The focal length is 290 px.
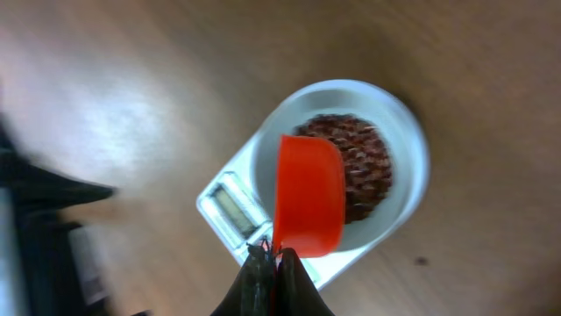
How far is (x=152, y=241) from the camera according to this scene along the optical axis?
14.31 inches

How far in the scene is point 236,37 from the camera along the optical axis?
1.106ft

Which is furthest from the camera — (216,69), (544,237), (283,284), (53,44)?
(53,44)

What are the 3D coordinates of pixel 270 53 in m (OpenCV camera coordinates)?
(-0.009, -0.118, 0.321)

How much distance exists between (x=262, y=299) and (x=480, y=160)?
0.262 m

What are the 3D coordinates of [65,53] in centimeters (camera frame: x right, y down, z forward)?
(-33.1, -16.0, 43.8)

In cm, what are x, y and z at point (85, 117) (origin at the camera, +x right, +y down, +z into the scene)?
(-28.4, -5.9, 41.5)

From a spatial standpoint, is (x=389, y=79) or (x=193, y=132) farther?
(x=193, y=132)

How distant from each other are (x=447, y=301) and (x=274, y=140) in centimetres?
21.1

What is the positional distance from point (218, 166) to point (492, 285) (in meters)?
0.289

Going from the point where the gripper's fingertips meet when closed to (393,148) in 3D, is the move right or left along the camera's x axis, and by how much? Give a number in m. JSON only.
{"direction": "right", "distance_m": 0.095}

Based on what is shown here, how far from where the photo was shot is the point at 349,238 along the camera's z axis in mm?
215

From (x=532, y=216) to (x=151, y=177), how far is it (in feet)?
1.317

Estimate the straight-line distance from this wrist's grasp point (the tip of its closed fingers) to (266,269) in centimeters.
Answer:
1.9

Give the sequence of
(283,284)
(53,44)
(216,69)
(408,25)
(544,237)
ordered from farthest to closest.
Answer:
(53,44) → (216,69) → (408,25) → (544,237) → (283,284)

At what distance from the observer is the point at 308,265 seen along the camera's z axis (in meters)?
0.273

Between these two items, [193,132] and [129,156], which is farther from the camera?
[129,156]

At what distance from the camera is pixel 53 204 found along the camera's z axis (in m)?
0.180

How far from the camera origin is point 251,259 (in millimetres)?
81

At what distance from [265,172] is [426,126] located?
0.517 feet

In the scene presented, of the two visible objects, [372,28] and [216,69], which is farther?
[216,69]

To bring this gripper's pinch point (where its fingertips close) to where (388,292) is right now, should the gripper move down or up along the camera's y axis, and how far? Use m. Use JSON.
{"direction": "down", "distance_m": 0.094}

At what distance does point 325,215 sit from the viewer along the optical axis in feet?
0.343

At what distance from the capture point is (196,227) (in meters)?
0.342

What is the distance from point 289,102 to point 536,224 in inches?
8.98

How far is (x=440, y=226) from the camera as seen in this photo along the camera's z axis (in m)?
0.257

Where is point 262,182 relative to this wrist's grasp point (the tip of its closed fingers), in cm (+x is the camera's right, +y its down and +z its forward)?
(-1.2, -1.5, 13.7)
